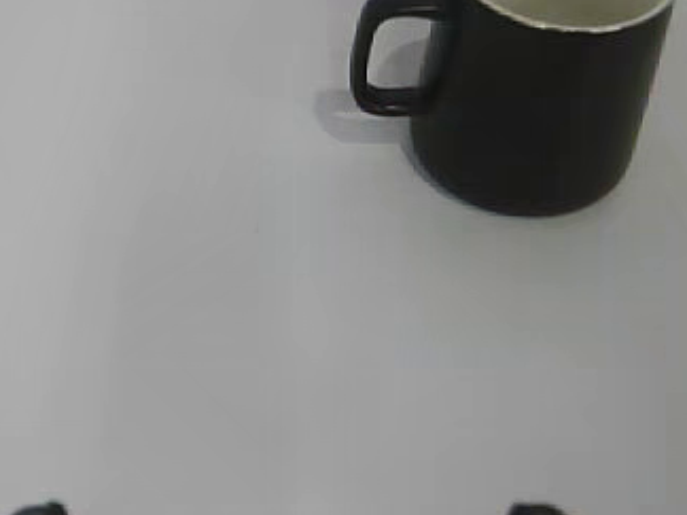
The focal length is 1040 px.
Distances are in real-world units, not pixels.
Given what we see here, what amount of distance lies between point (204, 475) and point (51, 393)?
0.061 metres

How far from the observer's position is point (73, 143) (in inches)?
16.85

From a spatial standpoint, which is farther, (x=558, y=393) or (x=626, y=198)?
(x=626, y=198)

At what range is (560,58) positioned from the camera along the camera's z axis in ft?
1.213

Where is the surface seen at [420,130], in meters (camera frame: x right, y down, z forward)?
(0.031, -0.051, 0.425)

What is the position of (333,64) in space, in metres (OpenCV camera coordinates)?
(-0.005, -0.088, 0.480)

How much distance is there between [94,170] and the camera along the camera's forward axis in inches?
16.44

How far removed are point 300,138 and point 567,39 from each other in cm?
12.4

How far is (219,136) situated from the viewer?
43.9cm

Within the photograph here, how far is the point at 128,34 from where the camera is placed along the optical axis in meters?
0.484

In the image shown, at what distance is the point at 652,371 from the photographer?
0.369 m

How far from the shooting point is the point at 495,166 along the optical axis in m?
0.402

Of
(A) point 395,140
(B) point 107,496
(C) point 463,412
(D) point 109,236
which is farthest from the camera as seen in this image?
(A) point 395,140

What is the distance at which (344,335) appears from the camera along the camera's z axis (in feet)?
1.209

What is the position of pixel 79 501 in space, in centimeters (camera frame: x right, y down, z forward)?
(-8.1, 7.5, 31.3)

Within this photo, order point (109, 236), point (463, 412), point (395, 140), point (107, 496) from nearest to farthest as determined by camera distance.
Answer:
point (107, 496) < point (463, 412) < point (109, 236) < point (395, 140)

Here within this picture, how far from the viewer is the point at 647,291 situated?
395mm

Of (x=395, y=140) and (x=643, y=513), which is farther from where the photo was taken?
(x=395, y=140)

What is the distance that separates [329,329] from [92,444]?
0.093m

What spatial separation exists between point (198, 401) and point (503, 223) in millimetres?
146

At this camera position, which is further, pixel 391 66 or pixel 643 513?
pixel 391 66

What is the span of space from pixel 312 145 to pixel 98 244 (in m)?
0.104

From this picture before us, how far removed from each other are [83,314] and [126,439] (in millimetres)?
57
